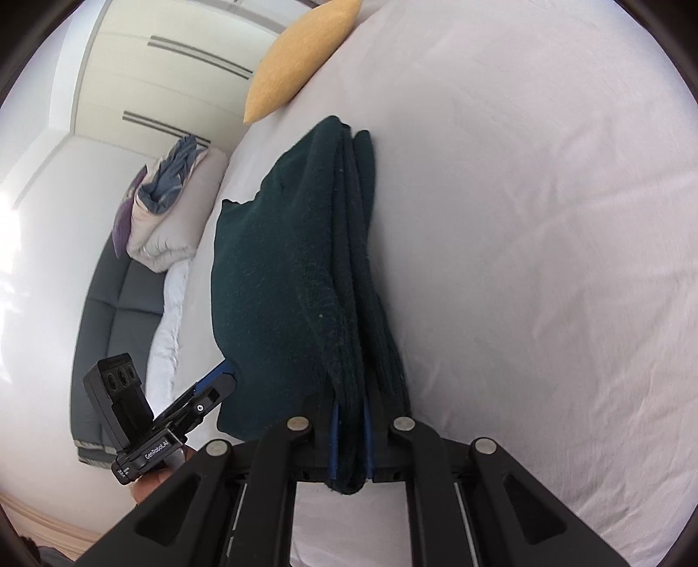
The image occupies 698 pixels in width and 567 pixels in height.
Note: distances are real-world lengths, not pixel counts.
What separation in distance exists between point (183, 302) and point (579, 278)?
1389 millimetres

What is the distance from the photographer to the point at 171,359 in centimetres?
100.7

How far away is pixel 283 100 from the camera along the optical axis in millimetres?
512

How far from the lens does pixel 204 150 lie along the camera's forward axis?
118.6 centimetres

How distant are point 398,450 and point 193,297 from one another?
97.1cm

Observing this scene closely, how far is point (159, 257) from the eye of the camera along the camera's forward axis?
48.88 inches

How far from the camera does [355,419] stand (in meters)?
0.10

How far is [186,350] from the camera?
77.6 cm

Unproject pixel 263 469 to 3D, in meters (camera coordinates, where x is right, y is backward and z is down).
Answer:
(-0.023, -0.061, 0.046)

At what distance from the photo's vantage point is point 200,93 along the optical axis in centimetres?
151.7

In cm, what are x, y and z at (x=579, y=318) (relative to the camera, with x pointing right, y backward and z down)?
(7.6, -6.4, 0.6)

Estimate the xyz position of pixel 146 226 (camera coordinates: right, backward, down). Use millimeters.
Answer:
(-983, -1016, -365)

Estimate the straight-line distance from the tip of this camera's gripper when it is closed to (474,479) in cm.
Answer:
8.0

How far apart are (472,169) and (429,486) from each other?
5.12 inches

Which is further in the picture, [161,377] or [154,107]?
[154,107]

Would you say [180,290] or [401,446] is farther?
[180,290]

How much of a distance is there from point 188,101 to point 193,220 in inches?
59.61

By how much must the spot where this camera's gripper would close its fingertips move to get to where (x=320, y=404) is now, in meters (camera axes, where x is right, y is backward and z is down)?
(-0.011, 0.036, 0.001)

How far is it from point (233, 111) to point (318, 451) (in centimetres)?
259.2

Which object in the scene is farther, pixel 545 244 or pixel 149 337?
pixel 149 337

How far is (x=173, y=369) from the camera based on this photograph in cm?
98.3

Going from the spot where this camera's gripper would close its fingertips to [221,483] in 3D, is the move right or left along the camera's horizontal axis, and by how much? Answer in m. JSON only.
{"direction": "left", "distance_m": 0.036}

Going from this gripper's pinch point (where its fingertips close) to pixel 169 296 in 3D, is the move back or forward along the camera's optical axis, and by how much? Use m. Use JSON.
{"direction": "forward", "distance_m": 1.087}

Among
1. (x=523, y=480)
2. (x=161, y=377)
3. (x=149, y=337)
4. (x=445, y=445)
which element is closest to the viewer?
(x=523, y=480)

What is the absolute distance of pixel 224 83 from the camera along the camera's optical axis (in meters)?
1.52

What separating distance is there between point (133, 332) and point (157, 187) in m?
0.89

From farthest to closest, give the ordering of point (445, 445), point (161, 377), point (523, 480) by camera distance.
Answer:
point (161, 377) → point (445, 445) → point (523, 480)
